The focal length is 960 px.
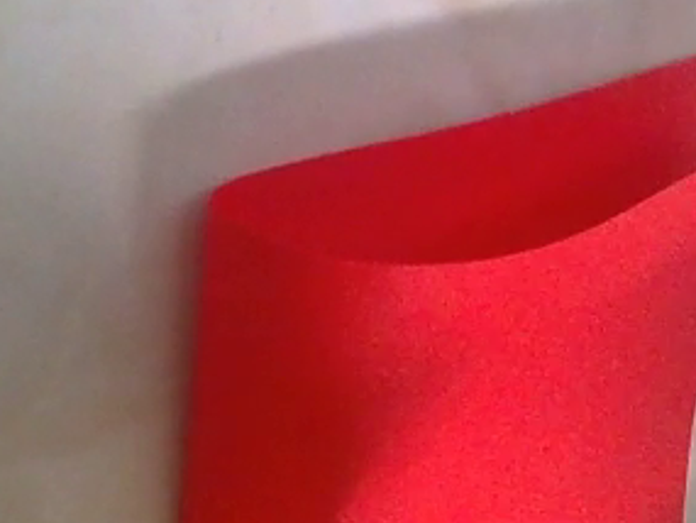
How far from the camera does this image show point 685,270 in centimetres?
13.4

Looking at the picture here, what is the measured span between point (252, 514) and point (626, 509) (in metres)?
0.071

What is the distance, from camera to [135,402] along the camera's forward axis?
0.242ft

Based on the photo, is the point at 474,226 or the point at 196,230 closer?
the point at 196,230

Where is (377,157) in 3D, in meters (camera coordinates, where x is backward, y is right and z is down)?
(-0.087, 0.003, -0.009)

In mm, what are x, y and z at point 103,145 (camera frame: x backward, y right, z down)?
(-67, -17, -8)

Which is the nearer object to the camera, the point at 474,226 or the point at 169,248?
the point at 169,248

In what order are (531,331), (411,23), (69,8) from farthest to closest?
(531,331)
(411,23)
(69,8)

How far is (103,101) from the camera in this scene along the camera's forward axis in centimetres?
6.6

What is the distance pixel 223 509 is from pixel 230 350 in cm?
1.4

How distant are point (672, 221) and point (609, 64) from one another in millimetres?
27

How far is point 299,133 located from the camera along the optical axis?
0.080 metres

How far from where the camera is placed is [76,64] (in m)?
0.064

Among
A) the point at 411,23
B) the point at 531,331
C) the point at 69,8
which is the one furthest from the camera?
the point at 531,331

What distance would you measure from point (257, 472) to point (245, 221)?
0.023m

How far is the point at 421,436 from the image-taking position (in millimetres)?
99

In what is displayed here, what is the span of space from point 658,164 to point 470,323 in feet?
0.128

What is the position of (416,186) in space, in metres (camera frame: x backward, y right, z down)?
(-0.092, 0.006, -0.007)

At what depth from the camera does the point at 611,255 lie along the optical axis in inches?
4.66

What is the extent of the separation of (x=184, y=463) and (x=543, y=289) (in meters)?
0.049

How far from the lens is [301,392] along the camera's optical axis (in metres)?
0.085

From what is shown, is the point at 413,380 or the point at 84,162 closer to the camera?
the point at 84,162

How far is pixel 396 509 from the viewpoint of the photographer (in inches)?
3.91
